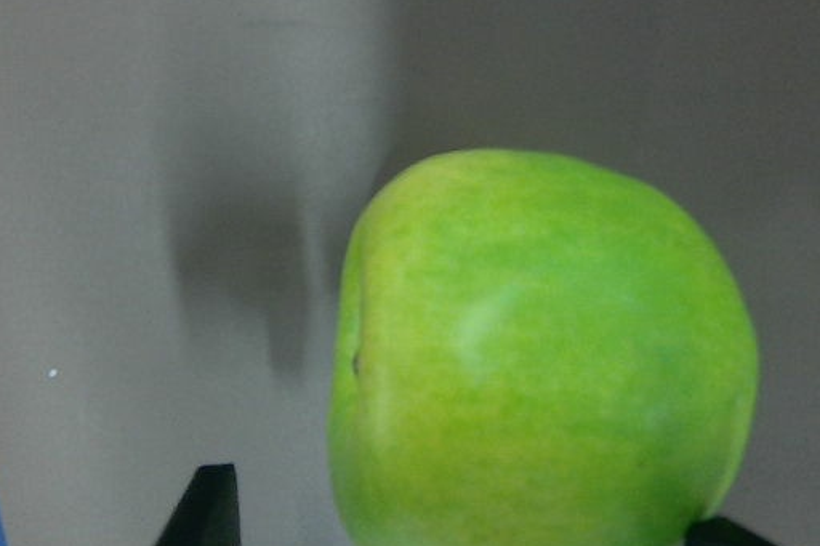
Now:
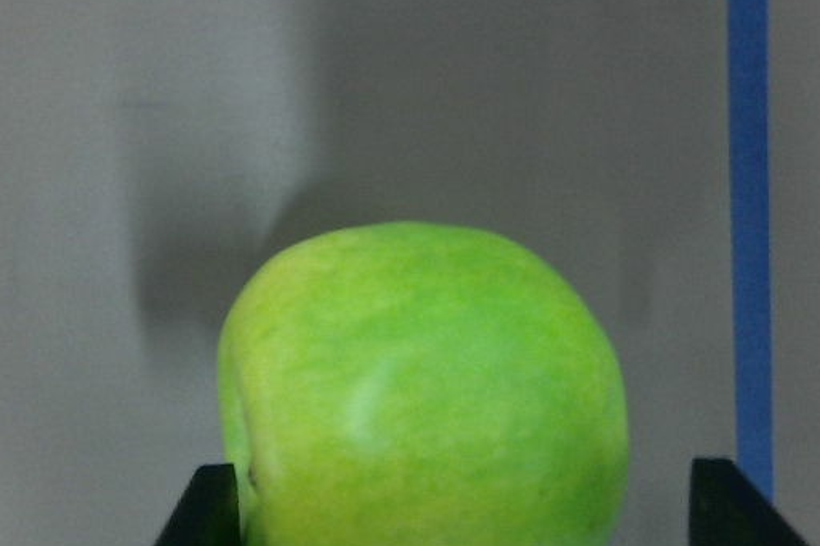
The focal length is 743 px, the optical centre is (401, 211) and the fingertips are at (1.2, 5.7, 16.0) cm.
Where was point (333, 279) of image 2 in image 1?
[476, 195]
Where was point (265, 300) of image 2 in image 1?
[403, 201]
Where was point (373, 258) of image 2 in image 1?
[521, 184]
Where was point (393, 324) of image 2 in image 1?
[525, 255]
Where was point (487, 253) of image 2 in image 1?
[641, 208]
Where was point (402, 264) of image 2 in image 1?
[549, 198]
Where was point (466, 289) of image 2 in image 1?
[610, 238]
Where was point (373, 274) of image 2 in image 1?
[517, 200]
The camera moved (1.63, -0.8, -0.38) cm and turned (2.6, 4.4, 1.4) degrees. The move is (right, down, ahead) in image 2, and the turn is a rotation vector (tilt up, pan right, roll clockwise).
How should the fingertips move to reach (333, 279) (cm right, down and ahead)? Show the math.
In image 1: (476, 195)
Lens distortion: small
Without the rotation = (476, 195) rotated by (-2.6, -4.4, -1.4) degrees = (419, 228)
Parallax in x = 419 - 333 = 86 px
Pixels from centre = 419 - 401 = 18 px
Depth = (focal length × move right - pixels from centre × move ahead) / parallax = (743 × 1.63 - 18 × (-0.38)) / 86 = (1211.09 - (-6.84)) / 86 = 1217.93 / 86 = 14.2 cm
Right of the camera = (x - centre x) × depth / focal length = (333 - 401) × 14.2 / 743 = -1.3 cm
Down from the camera = (y - centre y) × depth / focal length = (279 - 211) × 14.2 / 743 = 1.3 cm
From the fingertips = (right, down, depth) - fingertips = (-1.3, 1.3, 14.2) - (1.2, 5.7, 16.0) = (-2.5, -4.4, -1.8) cm
Would the fingertips close on that exact spot? no
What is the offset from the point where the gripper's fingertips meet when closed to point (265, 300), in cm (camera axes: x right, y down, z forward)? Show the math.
In image 1: (403, 201)
Lens distortion: small
Without the rotation = (403, 201) rotated by (-2.6, -4.4, -1.4) degrees = (346, 235)
Parallax in x = 346 - 265 = 81 px
Pixels from centre = 346 - 401 = -55 px
Depth = (focal length × move right - pixels from centre × move ahead) / parallax = (743 × 1.63 - (-55) × (-0.38)) / 81 = (1211.09 - 20.9) / 81 = 1190.19 / 81 = 14.7 cm
Right of the camera = (x - centre x) × depth / focal length = (265 - 401) × 14.7 / 743 = -2.7 cm
Down from the camera = (y - centre y) × depth / focal length = (300 - 211) × 14.7 / 743 = 1.8 cm
From the fingertips = (right, down, depth) - fingertips = (-2.7, 1.8, 14.7) - (1.2, 5.7, 16.0) = (-3.9, -3.9, -1.3) cm
Would the fingertips close on that exact spot? no
